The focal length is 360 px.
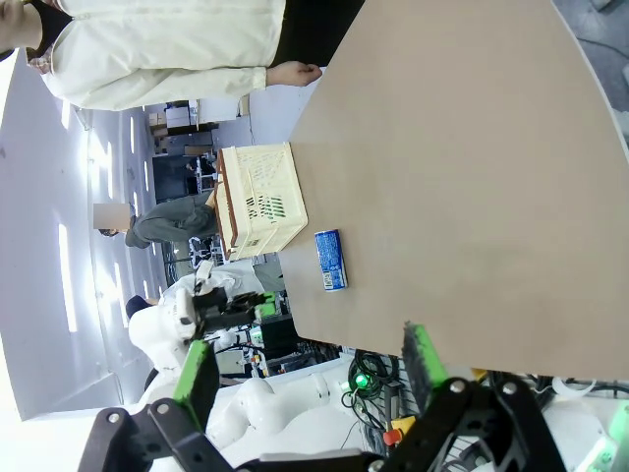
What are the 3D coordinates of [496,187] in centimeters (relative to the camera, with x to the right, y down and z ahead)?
(20.5, -6.4, 35.6)

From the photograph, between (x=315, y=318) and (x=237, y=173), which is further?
(x=315, y=318)

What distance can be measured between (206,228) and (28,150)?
1.89 m

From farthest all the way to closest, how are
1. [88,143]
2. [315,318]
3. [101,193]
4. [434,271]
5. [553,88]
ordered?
[101,193]
[88,143]
[315,318]
[434,271]
[553,88]

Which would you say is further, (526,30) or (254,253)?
(254,253)

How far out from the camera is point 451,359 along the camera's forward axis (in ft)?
1.54

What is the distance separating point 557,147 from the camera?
10.66 inches

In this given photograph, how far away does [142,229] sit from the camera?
198.5 cm

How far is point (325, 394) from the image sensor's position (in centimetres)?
103.7

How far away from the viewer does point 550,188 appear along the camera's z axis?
288mm

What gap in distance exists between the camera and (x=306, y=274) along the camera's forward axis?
41.06 inches

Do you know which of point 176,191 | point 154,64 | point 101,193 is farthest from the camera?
point 176,191

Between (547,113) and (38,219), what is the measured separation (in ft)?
10.94

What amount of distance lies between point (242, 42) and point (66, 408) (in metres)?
2.87

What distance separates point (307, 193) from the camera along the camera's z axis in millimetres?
931

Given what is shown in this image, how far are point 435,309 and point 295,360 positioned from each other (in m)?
3.35

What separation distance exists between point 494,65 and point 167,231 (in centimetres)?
197.4

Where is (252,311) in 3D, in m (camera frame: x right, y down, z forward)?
(-0.130, 0.139, 0.712)

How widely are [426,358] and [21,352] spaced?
2612mm

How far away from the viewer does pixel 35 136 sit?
2346 millimetres

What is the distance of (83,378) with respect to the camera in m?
2.63

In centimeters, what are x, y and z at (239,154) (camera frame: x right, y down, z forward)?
(-20.6, -24.4, 92.4)

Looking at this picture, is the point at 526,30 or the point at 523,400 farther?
the point at 526,30
